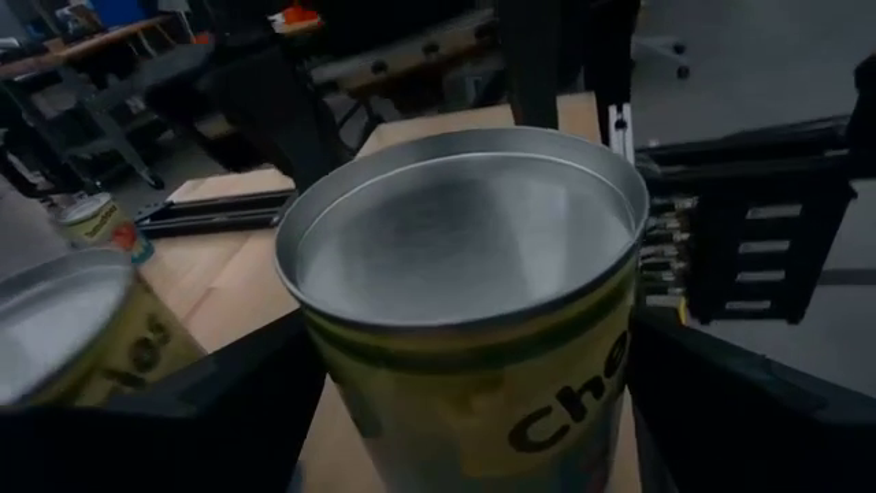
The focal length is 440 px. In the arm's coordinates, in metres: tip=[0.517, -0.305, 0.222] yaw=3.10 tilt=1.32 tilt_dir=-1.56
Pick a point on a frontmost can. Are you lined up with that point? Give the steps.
Frontmost can: pixel (466, 275)
Where the gripper would land if it went straight down: (482, 328)
Error right in the picture: about -0.001 m
Error up in the picture: about -0.006 m, ignoring height (the point only appears above the landing spot because of the viewpoint)
Picture right, in the arm's axes = (cos(yaw), sin(yaw)) = (cos(3.10), sin(3.10)) = (-0.999, 0.042)
Picture up, in the arm's axes = (-sin(yaw), cos(yaw)) = (-0.042, -0.999)
Move = error right * picture right + error up * picture up = -0.001 * (-0.999, 0.042) + (-0.006) * (-0.042, -0.999) = (0.001, 0.006) m
New position = tip + move = (0.517, -0.305) + (0.001, 0.006) = (0.518, -0.299) m
Length of the move = sqrt(0.001^2 + 0.006^2) = 0.006 m
Lined up (within 0.02 m)? 0.006 < 0.02, so yes
